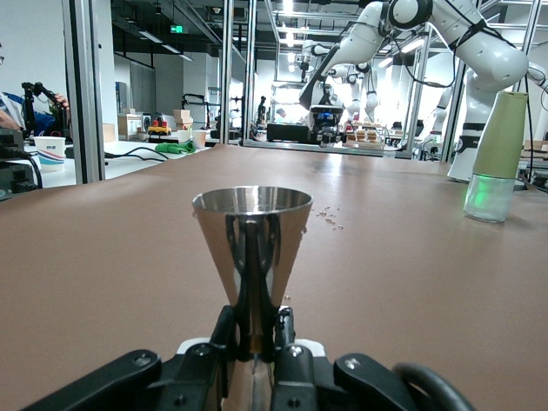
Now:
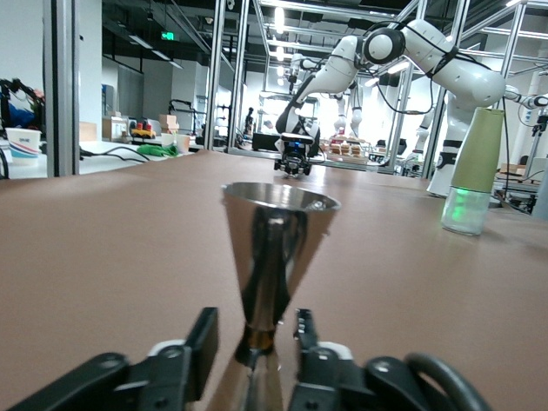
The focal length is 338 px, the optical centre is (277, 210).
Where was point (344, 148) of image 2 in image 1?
[360, 134]
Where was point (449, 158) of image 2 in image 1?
[469, 142]
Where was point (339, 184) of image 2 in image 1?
[356, 173]
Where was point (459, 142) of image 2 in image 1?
[480, 124]
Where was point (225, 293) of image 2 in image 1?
hidden
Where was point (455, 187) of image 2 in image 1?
[477, 174]
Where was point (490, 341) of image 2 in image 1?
[517, 335]
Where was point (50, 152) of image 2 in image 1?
[78, 159]
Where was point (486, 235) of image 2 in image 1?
[511, 222]
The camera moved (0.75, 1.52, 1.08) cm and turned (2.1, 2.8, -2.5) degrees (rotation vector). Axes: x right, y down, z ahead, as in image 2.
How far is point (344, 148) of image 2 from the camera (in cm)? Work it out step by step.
Same point in image 1: (360, 134)
Lens distortion: small
Corrected for the turn = (360, 134) rotated by (-2.1, -2.8, 2.5) degrees = (345, 151)
Shift in y = 151 - 148 = 3 px, too small to triangulate
Depth by eye ≈ 269.7 cm
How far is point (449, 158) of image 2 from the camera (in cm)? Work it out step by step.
Same point in image 1: (469, 142)
Lens distortion: small
Corrected for the turn = (469, 142) rotated by (-2.1, -2.8, 2.5) degrees = (449, 164)
Shift in y = 164 - 158 = 6 px, too small to triangulate
Depth by eye ≈ 108.4 cm
